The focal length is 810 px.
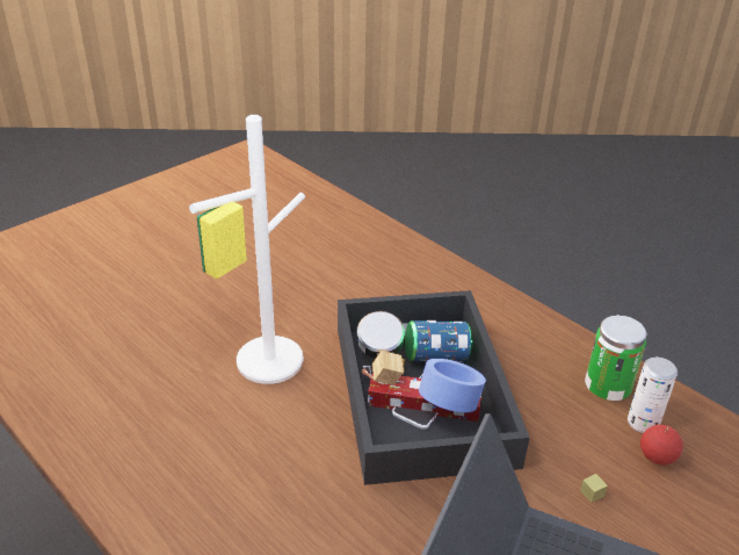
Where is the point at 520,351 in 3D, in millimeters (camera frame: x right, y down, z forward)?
(287, 140, 1539)

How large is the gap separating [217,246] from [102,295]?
54.6 centimetres

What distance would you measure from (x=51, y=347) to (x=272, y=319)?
43.7 centimetres

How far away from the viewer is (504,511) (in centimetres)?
116.1

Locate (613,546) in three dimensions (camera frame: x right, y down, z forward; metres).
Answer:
(0.356, 0.393, 1.182)

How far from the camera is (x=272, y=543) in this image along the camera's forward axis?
1.19 m

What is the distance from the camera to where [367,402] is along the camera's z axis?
1.42 meters

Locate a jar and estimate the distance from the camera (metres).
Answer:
(616,358), 1.374 metres

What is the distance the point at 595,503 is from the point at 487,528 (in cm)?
23.8

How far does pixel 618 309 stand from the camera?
9.295ft

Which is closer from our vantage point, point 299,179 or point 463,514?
point 463,514

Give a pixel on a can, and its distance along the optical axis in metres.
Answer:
(437,340), 1.448 metres

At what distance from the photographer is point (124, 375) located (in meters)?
1.46

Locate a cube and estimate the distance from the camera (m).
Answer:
(593, 488), 1.248 m

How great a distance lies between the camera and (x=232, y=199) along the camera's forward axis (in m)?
1.23

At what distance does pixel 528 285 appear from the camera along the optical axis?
2.94 meters

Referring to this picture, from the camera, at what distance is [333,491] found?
4.147 ft

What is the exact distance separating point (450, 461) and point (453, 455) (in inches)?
0.53

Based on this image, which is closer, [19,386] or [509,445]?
[509,445]

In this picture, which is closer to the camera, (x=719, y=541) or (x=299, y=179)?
(x=719, y=541)
